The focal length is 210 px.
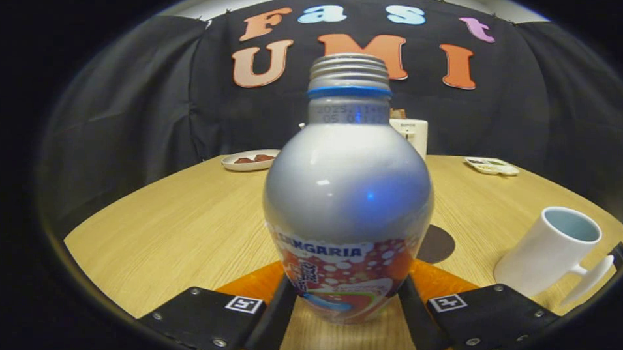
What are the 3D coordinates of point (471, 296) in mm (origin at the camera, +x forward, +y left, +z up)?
(59, -68, -61)

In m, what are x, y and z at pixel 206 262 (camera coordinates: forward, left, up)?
(0.182, 0.110, -0.099)

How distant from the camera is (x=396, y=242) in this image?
68mm

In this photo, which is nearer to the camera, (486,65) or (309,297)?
(309,297)

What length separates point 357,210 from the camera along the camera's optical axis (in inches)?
2.53

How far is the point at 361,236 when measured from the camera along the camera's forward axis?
0.214 ft

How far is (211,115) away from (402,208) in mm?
961

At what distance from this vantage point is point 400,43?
1.914ft

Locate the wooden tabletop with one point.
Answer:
(179, 228)

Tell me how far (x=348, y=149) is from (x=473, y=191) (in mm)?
378

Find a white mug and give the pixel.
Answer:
[549, 251]

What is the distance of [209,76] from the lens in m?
0.772

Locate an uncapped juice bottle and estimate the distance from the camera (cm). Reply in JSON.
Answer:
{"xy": [348, 202], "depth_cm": 6.5}

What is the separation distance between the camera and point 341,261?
71 mm

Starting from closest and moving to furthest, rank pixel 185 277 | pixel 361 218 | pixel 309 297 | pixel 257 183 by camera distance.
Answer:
pixel 361 218
pixel 309 297
pixel 185 277
pixel 257 183

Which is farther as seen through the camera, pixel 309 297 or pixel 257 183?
pixel 257 183

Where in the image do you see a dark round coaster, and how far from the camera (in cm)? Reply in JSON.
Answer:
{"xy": [438, 245], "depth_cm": 18.1}

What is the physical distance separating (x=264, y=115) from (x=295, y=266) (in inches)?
31.42

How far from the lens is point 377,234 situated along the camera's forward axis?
65mm

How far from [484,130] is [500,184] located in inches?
17.09

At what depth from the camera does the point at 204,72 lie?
76.8 centimetres
